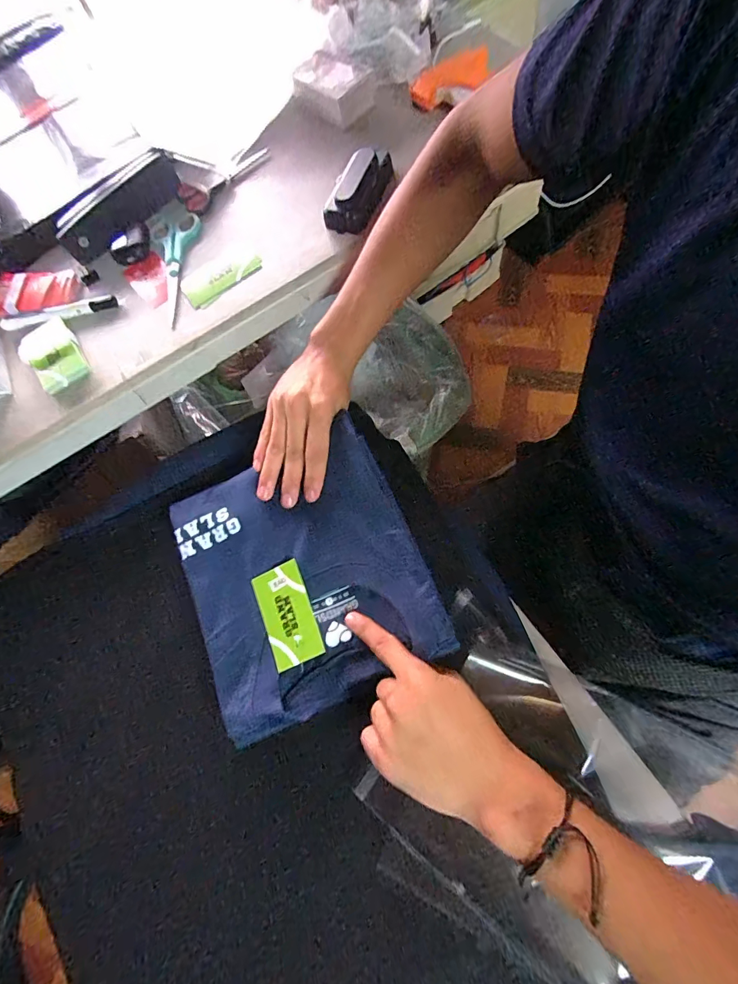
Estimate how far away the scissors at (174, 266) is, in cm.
49.0
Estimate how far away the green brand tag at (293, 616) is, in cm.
38.7
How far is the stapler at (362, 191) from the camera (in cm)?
47.4
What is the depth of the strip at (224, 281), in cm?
47.6
